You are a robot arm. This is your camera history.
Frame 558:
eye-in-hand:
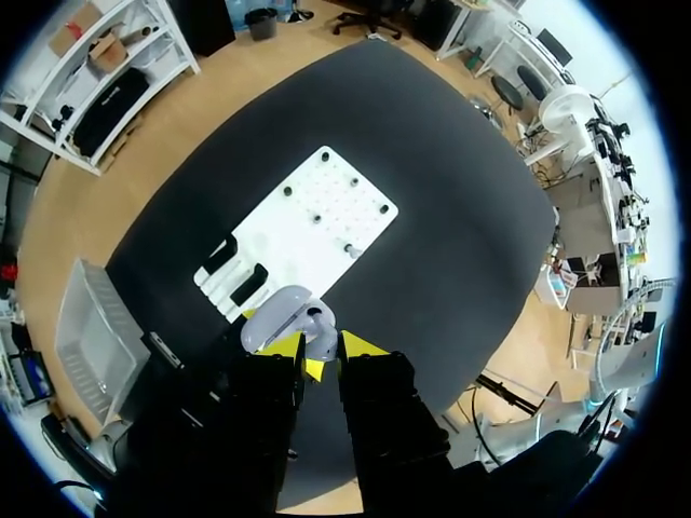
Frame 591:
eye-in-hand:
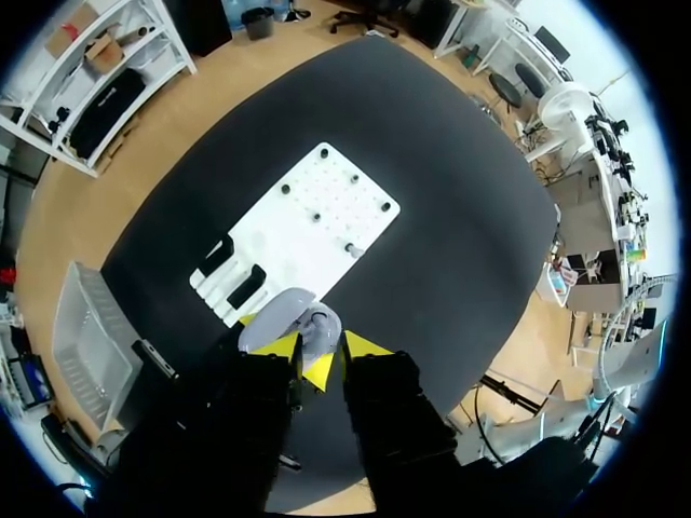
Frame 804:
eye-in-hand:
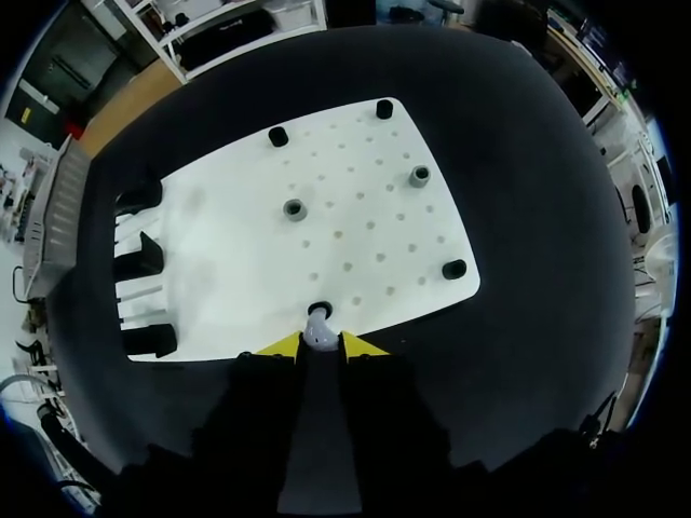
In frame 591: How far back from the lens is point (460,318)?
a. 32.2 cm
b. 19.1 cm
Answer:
a
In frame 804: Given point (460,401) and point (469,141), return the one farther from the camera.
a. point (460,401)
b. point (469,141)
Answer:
b
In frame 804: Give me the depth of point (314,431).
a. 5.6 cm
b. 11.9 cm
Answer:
b
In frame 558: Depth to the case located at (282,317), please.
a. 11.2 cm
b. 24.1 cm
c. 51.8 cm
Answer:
a
